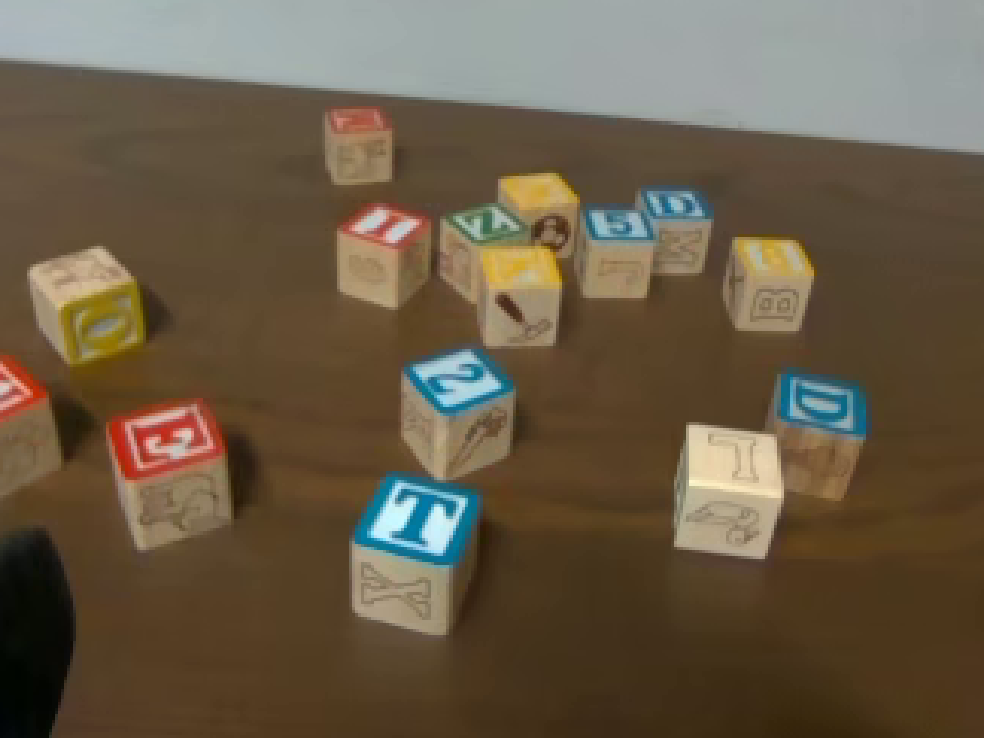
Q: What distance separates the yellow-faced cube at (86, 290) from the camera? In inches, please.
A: The camera is 14.2 inches from the yellow-faced cube at (86, 290).
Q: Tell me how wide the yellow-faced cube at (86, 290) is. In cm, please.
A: I'd estimate 3.8 centimetres.
